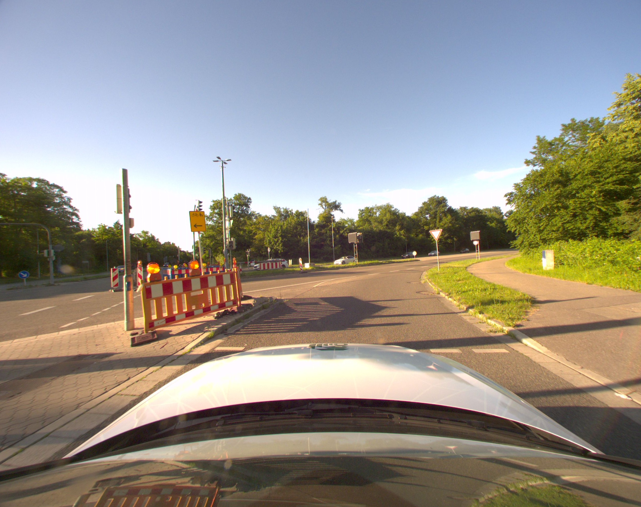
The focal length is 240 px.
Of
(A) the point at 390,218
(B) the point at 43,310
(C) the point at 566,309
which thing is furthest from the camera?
(A) the point at 390,218

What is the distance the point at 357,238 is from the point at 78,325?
81.7 ft

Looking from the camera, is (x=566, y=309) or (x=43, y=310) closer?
(x=566, y=309)

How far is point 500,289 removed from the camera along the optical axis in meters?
7.94

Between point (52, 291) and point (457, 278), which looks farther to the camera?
point (52, 291)

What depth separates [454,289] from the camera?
835 cm

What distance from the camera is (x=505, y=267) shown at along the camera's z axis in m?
15.9

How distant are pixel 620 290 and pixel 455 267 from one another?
414 inches

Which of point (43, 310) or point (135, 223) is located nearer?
point (135, 223)

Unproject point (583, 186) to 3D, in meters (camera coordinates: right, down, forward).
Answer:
(17.74, -4.47, 16.49)

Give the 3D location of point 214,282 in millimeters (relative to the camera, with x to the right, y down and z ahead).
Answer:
(-2696, 727, 5867)

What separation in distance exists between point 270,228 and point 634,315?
160 ft

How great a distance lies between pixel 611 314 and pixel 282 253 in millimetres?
46807

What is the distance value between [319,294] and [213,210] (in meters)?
62.3

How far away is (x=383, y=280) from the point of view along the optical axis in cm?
1307

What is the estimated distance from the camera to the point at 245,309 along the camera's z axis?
620 centimetres

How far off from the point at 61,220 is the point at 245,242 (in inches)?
1532

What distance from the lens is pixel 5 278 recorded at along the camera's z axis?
1688 inches

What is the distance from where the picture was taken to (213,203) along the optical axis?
6367cm

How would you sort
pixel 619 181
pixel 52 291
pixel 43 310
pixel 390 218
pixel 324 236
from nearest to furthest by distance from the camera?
pixel 43 310 → pixel 52 291 → pixel 619 181 → pixel 324 236 → pixel 390 218

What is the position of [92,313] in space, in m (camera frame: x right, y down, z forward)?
(-7.17, 1.87, 7.40)

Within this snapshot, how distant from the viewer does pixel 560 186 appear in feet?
59.0

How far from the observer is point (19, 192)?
45.4m
